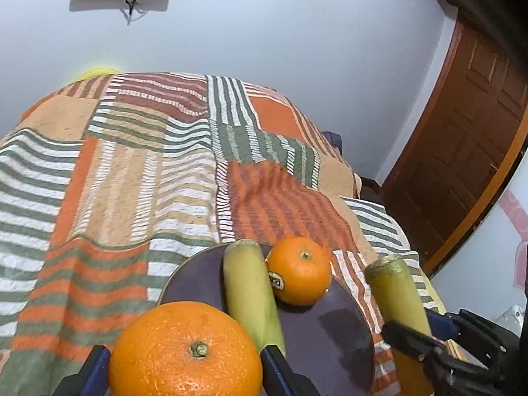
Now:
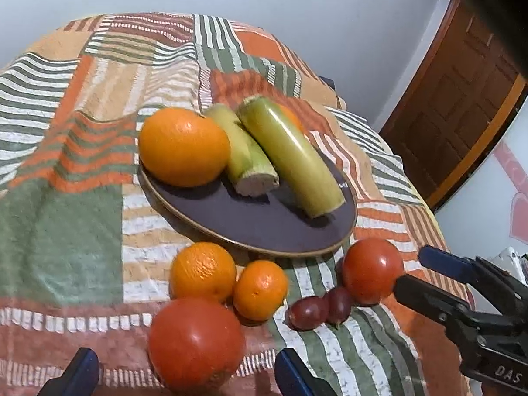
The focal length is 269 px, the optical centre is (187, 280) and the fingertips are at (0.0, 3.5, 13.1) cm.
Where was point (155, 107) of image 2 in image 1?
[169, 237]
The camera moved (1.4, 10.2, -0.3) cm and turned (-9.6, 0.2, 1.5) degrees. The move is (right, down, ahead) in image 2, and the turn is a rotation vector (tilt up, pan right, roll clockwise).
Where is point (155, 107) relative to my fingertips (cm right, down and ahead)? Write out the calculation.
In image 1: (169, 237)
Lens distortion: too large to triangulate
Depth by eye ≈ 24.1 cm
Right of the camera ≈ -3.4 cm
Down from the camera ≈ -18.4 cm
From the fingertips = (right, down, depth) - fingertips = (-3.4, -18.4, 24.1) - (0.0, 3.5, 13.1) = (-3.4, -21.9, 11.0) cm
Would closing now pinch that exact spot? no
